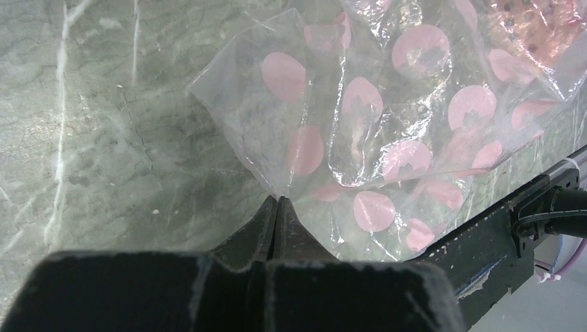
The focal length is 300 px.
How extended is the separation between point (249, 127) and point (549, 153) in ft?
1.533

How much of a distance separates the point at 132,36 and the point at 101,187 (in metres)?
0.079

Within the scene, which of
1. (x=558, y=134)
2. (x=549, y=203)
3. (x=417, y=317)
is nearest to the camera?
(x=417, y=317)

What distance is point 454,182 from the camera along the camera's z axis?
0.989 ft

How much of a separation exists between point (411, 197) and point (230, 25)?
20.5cm

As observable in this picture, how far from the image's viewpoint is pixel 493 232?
1.163 ft

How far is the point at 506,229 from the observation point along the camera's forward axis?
371mm

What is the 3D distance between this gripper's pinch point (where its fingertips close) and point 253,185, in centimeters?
4.8

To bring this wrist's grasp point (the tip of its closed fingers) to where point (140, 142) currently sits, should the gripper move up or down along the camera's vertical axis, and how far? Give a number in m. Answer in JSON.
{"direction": "up", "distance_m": 0.031}

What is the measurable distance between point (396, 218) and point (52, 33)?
259mm

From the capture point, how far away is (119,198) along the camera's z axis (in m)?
0.155

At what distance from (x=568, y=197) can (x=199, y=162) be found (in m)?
0.472

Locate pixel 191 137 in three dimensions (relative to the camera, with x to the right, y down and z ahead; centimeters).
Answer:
(-5.8, -1.7, 17.1)

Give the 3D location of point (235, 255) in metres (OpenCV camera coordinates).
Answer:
(-0.015, 0.022, 0.076)

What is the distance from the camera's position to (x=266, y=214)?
113mm

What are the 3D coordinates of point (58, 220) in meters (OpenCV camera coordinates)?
(-0.113, 0.026, 0.142)

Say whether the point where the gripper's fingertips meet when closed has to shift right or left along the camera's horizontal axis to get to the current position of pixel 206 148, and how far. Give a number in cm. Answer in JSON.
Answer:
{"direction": "left", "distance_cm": 4.5}

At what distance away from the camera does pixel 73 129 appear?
143 millimetres

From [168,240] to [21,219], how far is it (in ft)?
0.216

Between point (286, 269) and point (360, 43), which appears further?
point (360, 43)

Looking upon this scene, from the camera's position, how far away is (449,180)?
297 millimetres

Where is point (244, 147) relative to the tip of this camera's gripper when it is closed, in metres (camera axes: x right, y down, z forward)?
(-0.024, -0.030, 0.036)

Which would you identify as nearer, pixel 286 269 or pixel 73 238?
pixel 286 269

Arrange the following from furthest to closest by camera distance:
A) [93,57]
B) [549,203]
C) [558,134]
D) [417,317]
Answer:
1. [558,134]
2. [549,203]
3. [93,57]
4. [417,317]

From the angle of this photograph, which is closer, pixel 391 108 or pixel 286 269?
pixel 286 269

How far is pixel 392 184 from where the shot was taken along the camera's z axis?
0.252m

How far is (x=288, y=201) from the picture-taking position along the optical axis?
134mm
